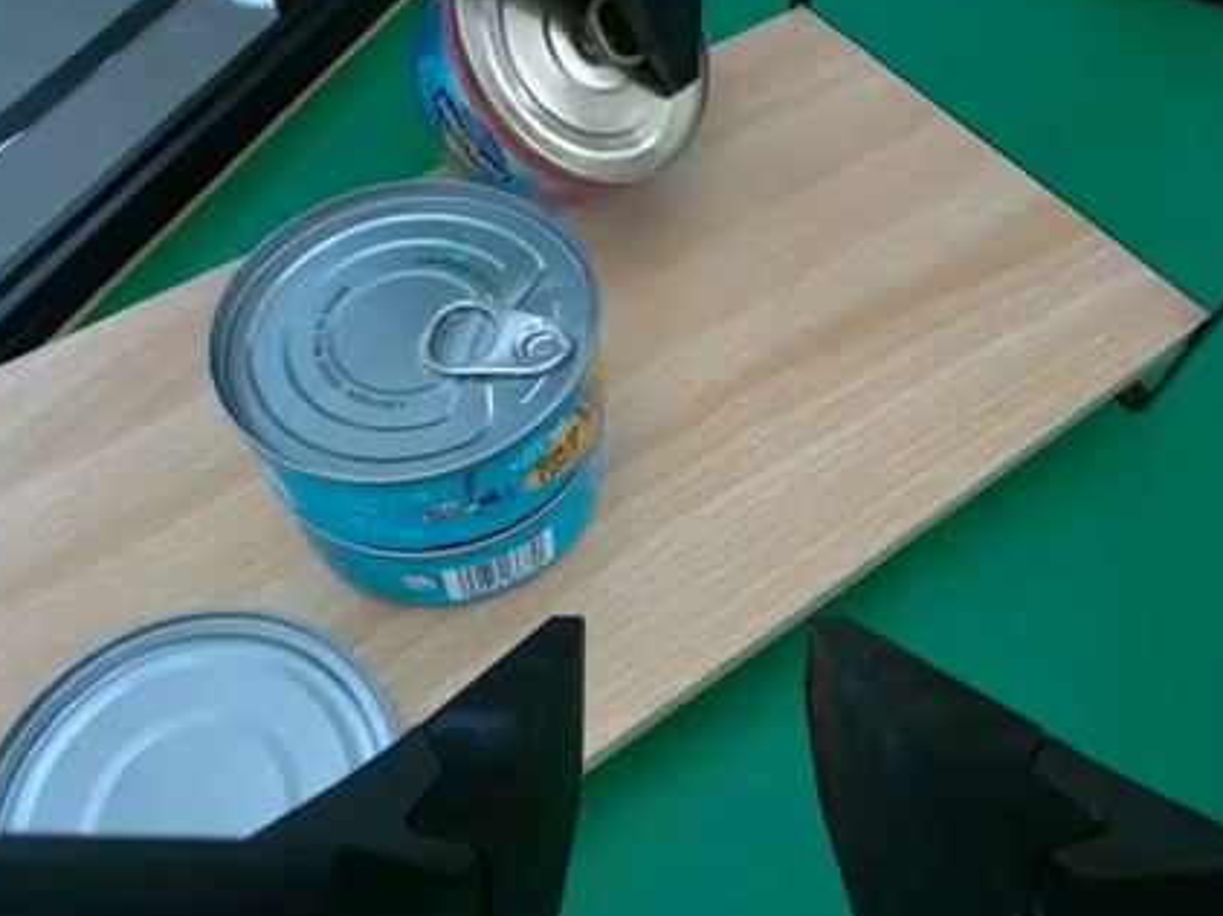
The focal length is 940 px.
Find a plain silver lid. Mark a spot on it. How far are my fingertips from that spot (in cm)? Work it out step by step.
Where the fingertips would meet: pixel (703, 658), depth: about 11.0 cm
Plain silver lid: pixel (192, 731), depth: about 19.0 cm
Forward = object depth - fingertip depth = 19.0 - 11.0 = 8.0 cm
Right of the fingertips: about -9.6 cm
Down from the fingertips: about 2.9 cm
Distance = sqrt(forward^2 + right^2 + down^2) = sqrt(8.0^2 + (-9.6)^2 + 2.9^2) = 12.8 cm
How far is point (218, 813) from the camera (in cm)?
18.3
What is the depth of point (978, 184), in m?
0.319
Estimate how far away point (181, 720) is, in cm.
19.2
